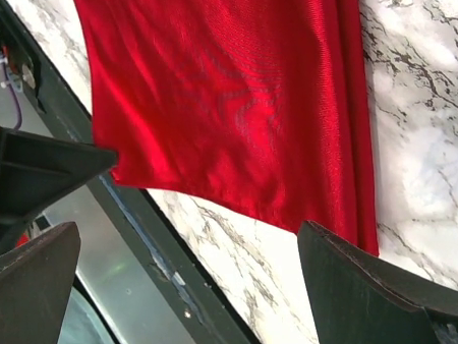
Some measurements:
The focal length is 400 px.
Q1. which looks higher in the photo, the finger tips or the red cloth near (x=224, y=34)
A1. In the photo, the red cloth near (x=224, y=34) appears higher than the finger tips.

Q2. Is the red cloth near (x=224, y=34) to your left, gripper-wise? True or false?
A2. False

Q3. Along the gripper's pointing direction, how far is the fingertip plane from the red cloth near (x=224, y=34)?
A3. I'd say 10.6 cm.

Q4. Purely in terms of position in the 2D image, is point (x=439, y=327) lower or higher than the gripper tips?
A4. In the 2D image, point (x=439, y=327) appears lower than the gripper tips.

